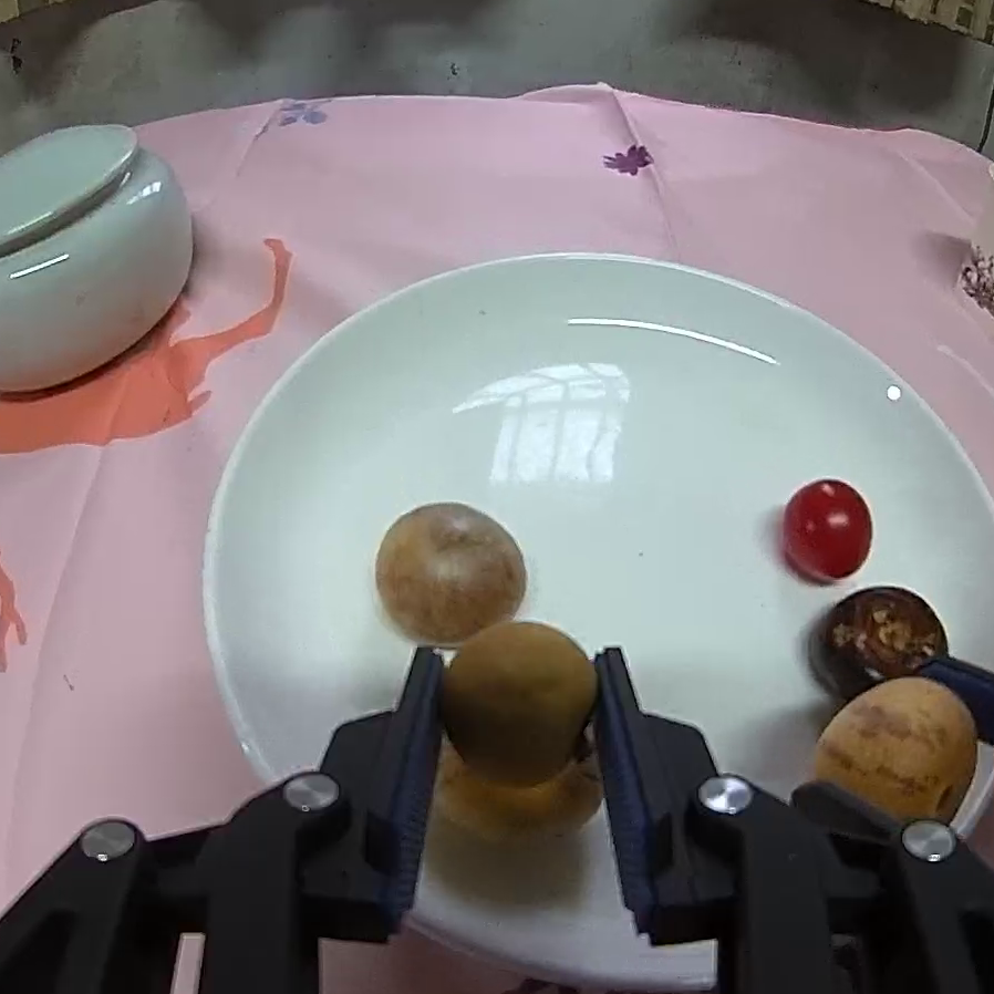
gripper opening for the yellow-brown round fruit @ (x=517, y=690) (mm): 25
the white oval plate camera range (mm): 248
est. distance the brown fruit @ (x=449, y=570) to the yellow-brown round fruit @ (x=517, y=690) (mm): 72
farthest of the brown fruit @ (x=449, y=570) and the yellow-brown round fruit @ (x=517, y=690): brown fruit
